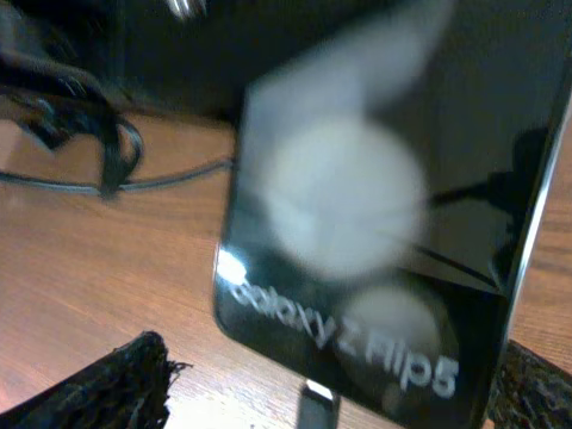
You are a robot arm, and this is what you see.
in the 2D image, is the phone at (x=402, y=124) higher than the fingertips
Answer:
yes
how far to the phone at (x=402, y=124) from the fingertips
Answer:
0.057 metres
